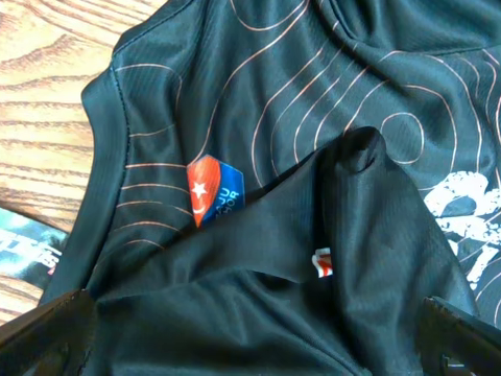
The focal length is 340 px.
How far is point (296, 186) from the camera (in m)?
0.15
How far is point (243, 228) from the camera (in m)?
0.15
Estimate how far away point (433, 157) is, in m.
0.16
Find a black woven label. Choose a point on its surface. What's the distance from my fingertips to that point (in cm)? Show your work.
Where the fingertips would meet: pixel (254, 309), depth ≈ 9.5 cm
Black woven label: pixel (6, 242), depth ≈ 15.3 cm
Ahead = object depth - fingertip depth = 15.3 - 9.5 = 5.8 cm
Right of the fingertips ≈ -11.3 cm
Down from the fingertips ≈ -0.9 cm
Straight-line distance = sqrt(ahead^2 + right^2 + down^2) = sqrt(5.8^2 + (-11.3)^2 + (-0.9)^2) = 12.7 cm
